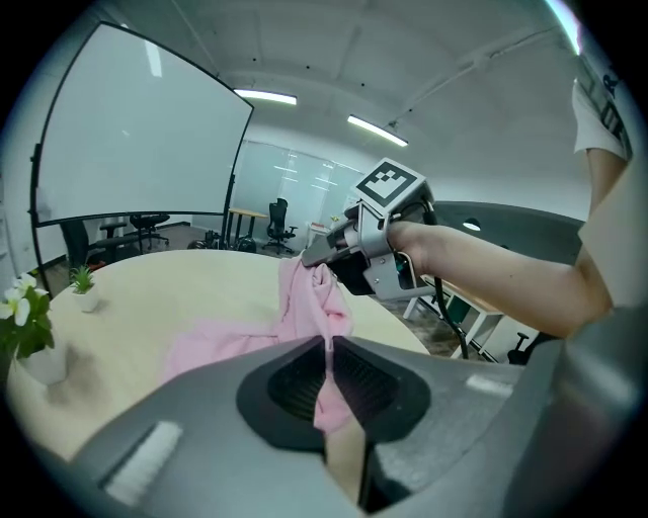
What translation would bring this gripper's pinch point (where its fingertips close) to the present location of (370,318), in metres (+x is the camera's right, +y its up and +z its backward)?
(0.130, -0.121, -0.338)

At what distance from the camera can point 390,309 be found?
83.78 inches

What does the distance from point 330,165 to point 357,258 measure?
386.0cm

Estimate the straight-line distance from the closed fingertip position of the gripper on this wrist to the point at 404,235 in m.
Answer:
0.12

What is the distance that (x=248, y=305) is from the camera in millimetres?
348

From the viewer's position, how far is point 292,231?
321.6 centimetres

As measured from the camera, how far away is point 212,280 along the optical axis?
0.39 m

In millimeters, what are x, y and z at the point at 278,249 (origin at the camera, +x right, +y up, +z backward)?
(-1014, 277, -3243)

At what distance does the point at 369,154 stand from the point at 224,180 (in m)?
3.71

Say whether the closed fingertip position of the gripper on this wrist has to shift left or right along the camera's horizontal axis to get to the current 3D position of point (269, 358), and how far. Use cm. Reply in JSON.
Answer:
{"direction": "left", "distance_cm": 3.7}

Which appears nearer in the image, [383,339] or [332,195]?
[383,339]

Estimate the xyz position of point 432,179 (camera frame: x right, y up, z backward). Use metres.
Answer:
(2.565, 1.980, -2.949)

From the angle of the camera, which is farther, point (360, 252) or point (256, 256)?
point (256, 256)

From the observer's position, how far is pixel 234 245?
2089mm

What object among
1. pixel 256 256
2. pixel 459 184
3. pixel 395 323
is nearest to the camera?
pixel 395 323

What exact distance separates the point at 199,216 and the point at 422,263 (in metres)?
4.49

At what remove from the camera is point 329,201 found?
355.5 centimetres

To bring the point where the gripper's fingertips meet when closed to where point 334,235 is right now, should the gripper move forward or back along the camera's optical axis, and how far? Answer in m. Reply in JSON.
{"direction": "forward", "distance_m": 0.078}

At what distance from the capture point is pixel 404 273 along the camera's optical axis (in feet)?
0.49

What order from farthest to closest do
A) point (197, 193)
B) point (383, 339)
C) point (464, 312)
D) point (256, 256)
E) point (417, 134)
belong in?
1. point (417, 134)
2. point (464, 312)
3. point (197, 193)
4. point (256, 256)
5. point (383, 339)

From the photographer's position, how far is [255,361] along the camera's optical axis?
0.07 meters

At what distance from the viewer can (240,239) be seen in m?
2.12

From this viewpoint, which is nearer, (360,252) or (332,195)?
(360,252)

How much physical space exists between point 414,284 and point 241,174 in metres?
4.06

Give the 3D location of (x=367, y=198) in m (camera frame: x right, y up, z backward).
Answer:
(0.045, 0.068, -0.154)

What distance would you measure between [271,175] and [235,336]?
3759mm

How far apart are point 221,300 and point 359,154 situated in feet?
13.83
